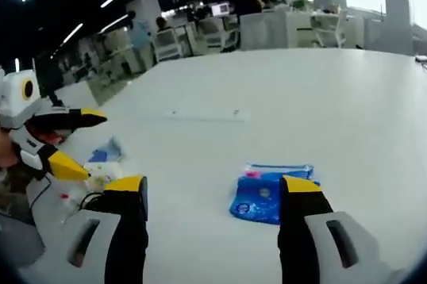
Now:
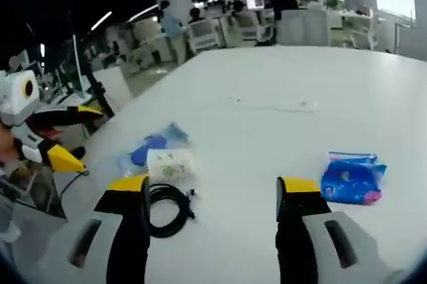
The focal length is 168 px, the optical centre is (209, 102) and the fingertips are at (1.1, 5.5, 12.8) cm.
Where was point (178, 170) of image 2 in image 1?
[106, 181]
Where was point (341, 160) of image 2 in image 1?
[259, 175]
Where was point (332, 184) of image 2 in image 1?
[249, 201]
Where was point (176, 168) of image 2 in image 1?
[105, 179]
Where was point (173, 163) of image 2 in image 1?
[103, 174]
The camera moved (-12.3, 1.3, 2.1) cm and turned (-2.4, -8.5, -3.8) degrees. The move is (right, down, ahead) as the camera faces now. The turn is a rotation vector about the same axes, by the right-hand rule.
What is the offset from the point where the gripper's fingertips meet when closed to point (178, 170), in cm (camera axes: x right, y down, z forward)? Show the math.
In image 1: (106, 181)
Lens distortion: too large to triangulate
Estimated depth ≈ 29.4 cm
Right of the camera ≈ -5.9 cm
Down from the camera ≈ 13.0 cm
From the fingertips = (right, down, depth) - fingertips = (-5.9, 13.0, 29.4) - (1.1, 5.5, 12.8) = (-7.0, 7.5, 16.6) cm
If I closed now, would that point be between the fingertips? no
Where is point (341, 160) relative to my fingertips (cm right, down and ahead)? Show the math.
In image 1: (259, 175)
Lens distortion: too large to triangulate
Estimated depth ≈ 20.2 cm
Right of the camera ≈ 22.0 cm
Down from the camera ≈ 9.7 cm
From the fingertips = (right, down, depth) - fingertips = (22.0, 9.7, 20.2) - (1.1, 5.5, 12.8) = (20.9, 4.2, 7.4) cm
If I closed now, would that point be between the fingertips? no
